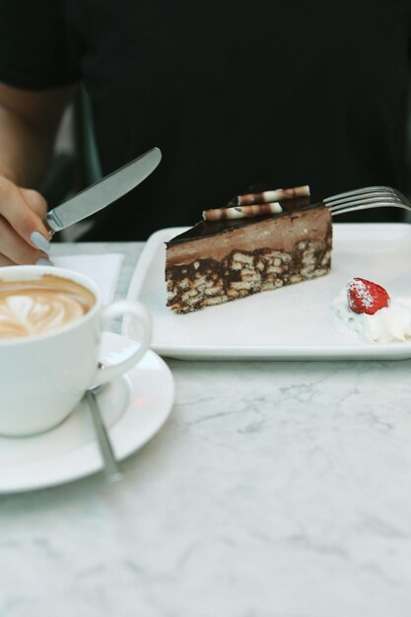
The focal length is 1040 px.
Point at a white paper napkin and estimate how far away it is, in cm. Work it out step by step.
Location: (96, 270)
Edge pixels: (52, 256), (117, 279)
Size in pixels = √((117 − 52)² + (279 − 256)²) = 69 px
Actual size ≈ 4.9 cm
Distance = focal length × actual size ÷ size in pixels = 1040 × 4.9 ÷ 69 = 73.9 cm
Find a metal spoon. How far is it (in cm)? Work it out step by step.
Location: (103, 438)
Edge pixels: (90, 388), (115, 481)
Size in pixels = √((115 − 90)² + (481 − 388)²) = 96 px
Actual size ≈ 4.7 cm
Distance = focal length × actual size ÷ size in pixels = 1040 × 4.7 ÷ 96 = 50.9 cm
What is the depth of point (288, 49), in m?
0.793
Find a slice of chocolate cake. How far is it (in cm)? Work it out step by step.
Location: (246, 252)
Edge pixels: (166, 280), (331, 227)
Size in pixels = √((331 − 166)² + (280 − 227)²) = 173 px
Actual size ≈ 11.9 cm
Distance = focal length × actual size ÷ size in pixels = 1040 × 11.9 ÷ 173 = 71.5 cm
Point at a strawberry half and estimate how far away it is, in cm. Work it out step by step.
Location: (366, 296)
Edge pixels: (347, 289), (387, 305)
Size in pixels = √((387 − 347)² + (305 − 289)²) = 43 px
Actual size ≈ 2.7 cm
Distance = focal length × actual size ÷ size in pixels = 1040 × 2.7 ÷ 43 = 65.3 cm
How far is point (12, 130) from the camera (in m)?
0.889
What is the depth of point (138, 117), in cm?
83.2
